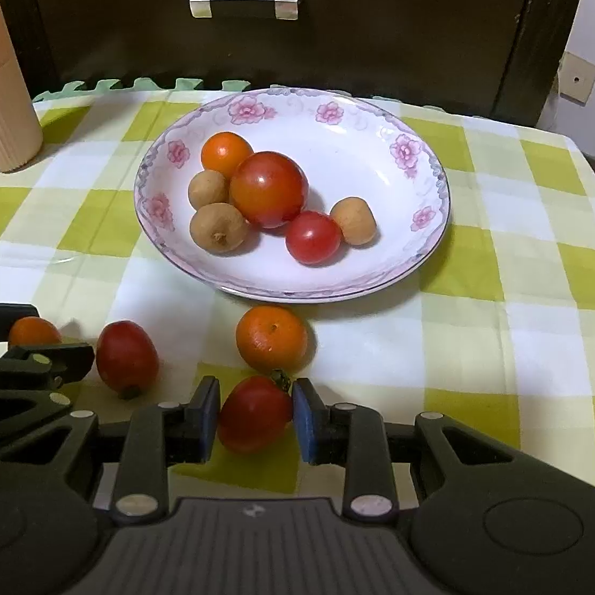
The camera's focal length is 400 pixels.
If the loose oval tomato @ (x=127, y=358) must end up exactly halfway across the photo, which way does it travel, right or left? -> right
Tap the loose oval tomato @ (x=127, y=358) on its side farthest from the small tomato @ (x=312, y=237). Does it scoot right or left as the camera sees it? -> right
